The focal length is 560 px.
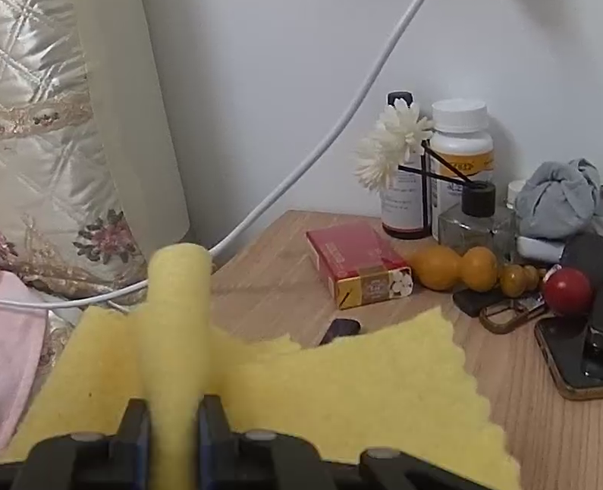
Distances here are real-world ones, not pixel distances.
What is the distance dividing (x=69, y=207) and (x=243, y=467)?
438mm

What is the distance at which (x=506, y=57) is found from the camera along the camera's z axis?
39.3cm

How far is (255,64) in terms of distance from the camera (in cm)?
48.4

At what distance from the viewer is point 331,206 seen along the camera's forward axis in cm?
51.4

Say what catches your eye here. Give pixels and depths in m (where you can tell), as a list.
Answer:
- cloth [376,388]
- red box [360,267]: 0.373 m

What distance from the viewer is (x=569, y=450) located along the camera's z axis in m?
0.236

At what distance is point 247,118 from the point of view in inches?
20.15

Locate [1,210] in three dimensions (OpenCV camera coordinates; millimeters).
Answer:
(-293, -37, 503)

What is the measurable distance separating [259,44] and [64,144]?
0.189 meters

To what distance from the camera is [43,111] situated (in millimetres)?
431

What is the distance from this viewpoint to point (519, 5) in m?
0.371

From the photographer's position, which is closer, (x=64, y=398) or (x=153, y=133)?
(x=64, y=398)

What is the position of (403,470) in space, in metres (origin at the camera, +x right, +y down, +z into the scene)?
(0.017, 0.034, 0.082)

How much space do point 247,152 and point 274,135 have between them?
36mm

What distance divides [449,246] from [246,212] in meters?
0.240

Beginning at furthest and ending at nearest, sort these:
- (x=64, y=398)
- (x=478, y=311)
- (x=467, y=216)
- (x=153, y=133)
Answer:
(x=153, y=133) → (x=467, y=216) → (x=478, y=311) → (x=64, y=398)

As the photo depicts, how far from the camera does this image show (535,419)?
0.259 metres

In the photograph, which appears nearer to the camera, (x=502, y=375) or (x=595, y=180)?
(x=502, y=375)
